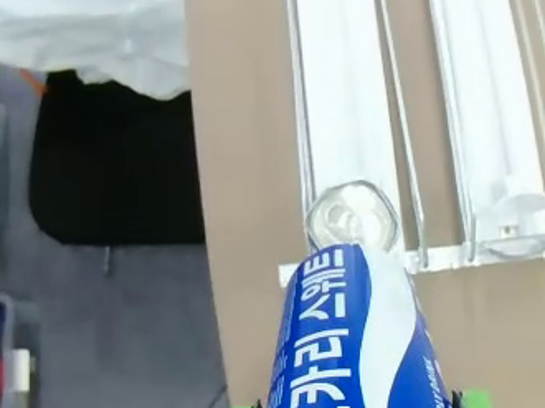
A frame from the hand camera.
Determine whether the blue-and-white can at 364,398 or the white dispenser at 453,53 is closer to the camera.
Answer:
Looks like the blue-and-white can.
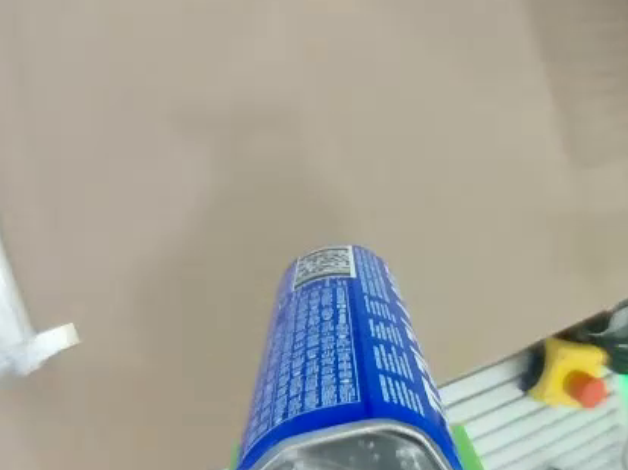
Determine whether the held can at 351,387 or pixel 527,138 is closer to the camera.
Answer:
Looks like the held can at 351,387.
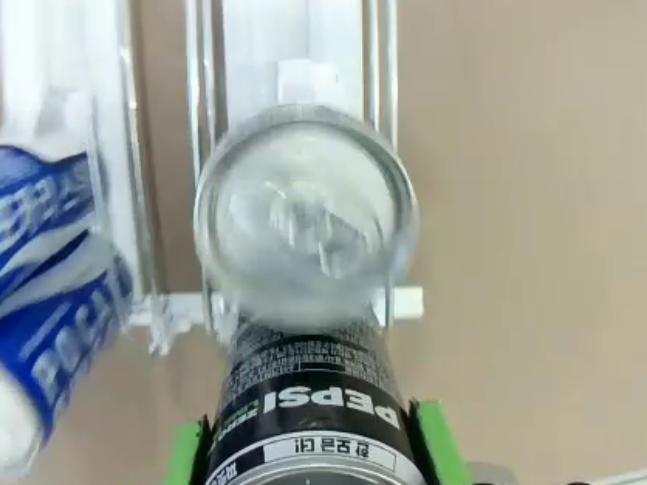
Determine whether pixel 373,220 or the black can at 314,417 is closer to the camera.
Answer:
Looks like the black can at 314,417.
